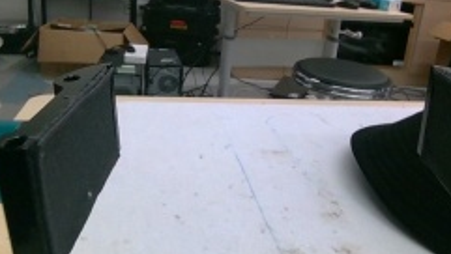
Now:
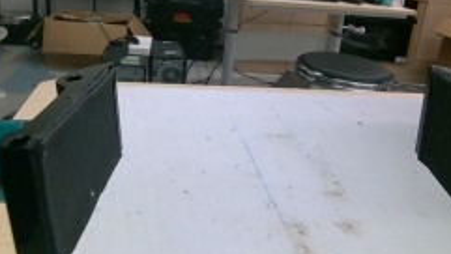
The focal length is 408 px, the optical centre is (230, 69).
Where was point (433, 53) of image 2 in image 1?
[430, 56]
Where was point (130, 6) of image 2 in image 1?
[126, 14]
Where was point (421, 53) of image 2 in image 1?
[419, 56]
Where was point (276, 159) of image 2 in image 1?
[271, 178]
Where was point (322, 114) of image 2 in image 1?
[319, 128]
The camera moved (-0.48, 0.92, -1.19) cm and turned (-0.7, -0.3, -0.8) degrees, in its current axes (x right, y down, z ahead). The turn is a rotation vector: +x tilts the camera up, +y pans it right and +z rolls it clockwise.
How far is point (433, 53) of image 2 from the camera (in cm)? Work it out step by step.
In image 1: (430, 56)
Lens distortion: small
With the camera's turn undone = (430, 56) rotated by (0.7, 0.3, 0.8) degrees = (433, 54)
Parallax in y = 54 - 53 = 1 px, too small to triangulate
Depth: about 295.2 cm
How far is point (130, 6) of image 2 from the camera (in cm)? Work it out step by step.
In image 1: (126, 14)
Lens distortion: small
With the camera's turn undone = (126, 14) rotated by (0.7, 0.3, 0.8) degrees = (129, 8)
Parallax in y = 8 - 6 = 2 px, too small to triangulate
Depth: about 320.5 cm
